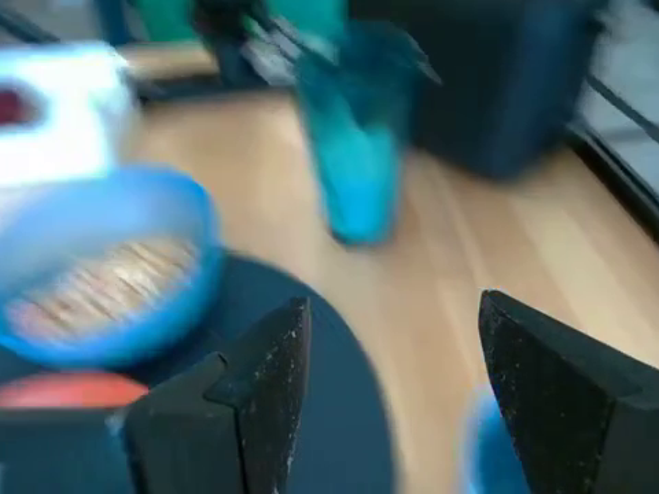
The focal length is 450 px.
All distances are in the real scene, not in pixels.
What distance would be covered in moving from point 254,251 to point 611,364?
13.55 inches

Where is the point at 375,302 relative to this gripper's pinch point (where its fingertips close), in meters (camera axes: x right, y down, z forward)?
(0.022, 0.025, 0.236)

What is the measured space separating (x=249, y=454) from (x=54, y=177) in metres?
0.540

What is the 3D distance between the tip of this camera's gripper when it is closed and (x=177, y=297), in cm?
20.8

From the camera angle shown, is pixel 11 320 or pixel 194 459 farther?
pixel 11 320

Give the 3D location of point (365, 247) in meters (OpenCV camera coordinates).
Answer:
(0.032, 0.001, 0.386)

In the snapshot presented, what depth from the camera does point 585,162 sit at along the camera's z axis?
43.9 centimetres

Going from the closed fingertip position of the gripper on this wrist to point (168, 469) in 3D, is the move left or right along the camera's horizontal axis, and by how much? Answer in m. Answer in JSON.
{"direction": "left", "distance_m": 0.030}

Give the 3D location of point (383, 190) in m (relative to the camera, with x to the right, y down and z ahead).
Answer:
(0.042, -0.044, 0.344)

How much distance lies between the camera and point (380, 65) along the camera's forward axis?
0.329 m

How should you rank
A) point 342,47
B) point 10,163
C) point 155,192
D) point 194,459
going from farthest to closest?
point 10,163, point 155,192, point 342,47, point 194,459

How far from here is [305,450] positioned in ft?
0.880

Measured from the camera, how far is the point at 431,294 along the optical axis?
0.345 metres

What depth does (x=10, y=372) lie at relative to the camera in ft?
1.073

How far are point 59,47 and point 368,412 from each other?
0.555 metres

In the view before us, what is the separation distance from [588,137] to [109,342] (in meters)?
0.463

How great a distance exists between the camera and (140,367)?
319 millimetres

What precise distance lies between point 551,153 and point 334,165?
227mm

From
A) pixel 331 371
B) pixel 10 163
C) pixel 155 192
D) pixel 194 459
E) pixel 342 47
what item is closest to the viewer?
pixel 194 459

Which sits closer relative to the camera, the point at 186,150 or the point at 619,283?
the point at 619,283

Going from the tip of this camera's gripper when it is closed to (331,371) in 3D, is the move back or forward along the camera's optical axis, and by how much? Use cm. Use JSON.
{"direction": "forward", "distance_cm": 19.5}

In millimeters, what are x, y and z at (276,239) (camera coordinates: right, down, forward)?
(-47, -7, 402)

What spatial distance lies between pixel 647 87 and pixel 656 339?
243.3 cm

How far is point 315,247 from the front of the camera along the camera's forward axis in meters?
0.392

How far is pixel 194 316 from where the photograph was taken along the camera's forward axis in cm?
34.4

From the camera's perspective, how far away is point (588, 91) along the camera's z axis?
39.1cm

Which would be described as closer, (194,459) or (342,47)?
(194,459)
